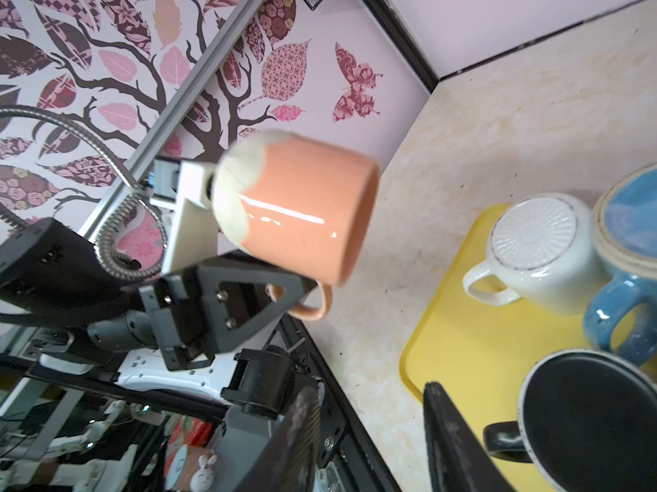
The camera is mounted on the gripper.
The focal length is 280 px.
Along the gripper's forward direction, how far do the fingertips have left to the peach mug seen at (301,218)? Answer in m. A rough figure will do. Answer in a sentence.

The axial distance from the jaws to the peach mug seen at (301,218) is 0.09 meters.

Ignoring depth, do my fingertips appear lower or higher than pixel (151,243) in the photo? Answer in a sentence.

In the photo, the fingertips appear lower than pixel (151,243).

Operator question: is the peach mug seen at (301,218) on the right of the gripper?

no

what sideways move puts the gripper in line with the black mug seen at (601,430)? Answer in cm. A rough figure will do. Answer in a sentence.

The off-center distance of the black mug seen at (601,430) from the gripper centerline is 13 centimeters to the right.

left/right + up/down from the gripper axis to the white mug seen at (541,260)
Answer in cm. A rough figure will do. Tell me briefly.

You'd move 15 centimeters to the right and 4 centimeters down.

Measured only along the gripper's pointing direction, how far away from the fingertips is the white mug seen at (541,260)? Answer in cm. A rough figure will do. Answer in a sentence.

The remaining forward travel before the fingers are even with the white mug seen at (541,260) is 14 centimeters.

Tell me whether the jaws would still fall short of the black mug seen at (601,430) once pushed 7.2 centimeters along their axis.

no

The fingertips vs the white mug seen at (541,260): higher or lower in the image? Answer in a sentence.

In the image, the fingertips appear lower than the white mug seen at (541,260).

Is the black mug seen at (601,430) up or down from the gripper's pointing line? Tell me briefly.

You'd move down.

